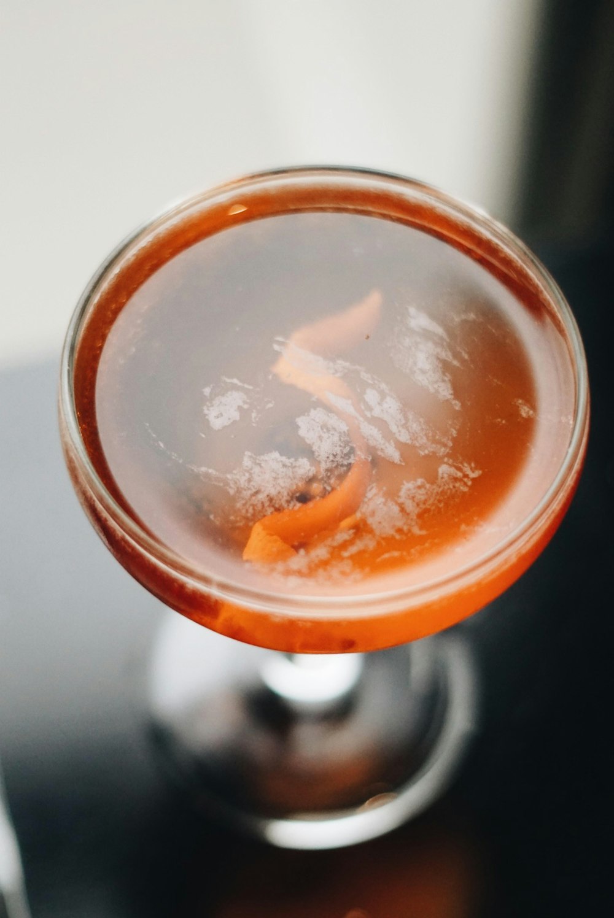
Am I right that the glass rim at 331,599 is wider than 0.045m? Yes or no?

Yes

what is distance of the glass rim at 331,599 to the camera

~10.0in

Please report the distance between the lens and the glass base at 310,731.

~13.8in

